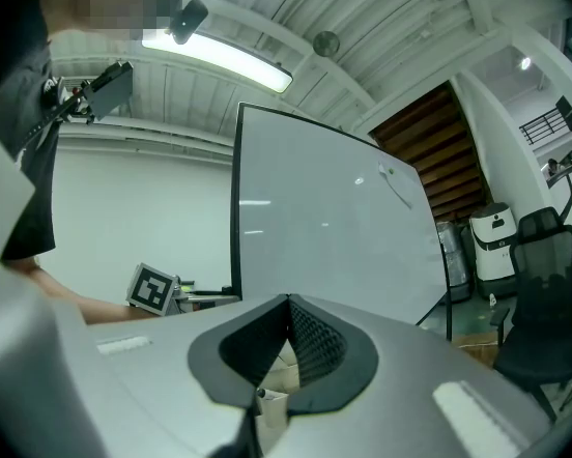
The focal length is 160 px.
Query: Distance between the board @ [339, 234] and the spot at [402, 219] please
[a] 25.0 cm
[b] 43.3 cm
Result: [b] 43.3 cm
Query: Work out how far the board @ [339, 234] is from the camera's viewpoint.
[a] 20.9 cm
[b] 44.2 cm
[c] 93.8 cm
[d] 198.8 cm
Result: [b] 44.2 cm
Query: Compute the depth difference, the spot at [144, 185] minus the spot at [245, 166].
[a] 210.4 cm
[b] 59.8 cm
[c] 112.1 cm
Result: [c] 112.1 cm
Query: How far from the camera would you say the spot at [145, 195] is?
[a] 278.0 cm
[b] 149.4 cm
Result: [b] 149.4 cm
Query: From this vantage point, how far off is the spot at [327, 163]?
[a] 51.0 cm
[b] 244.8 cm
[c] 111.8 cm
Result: [a] 51.0 cm
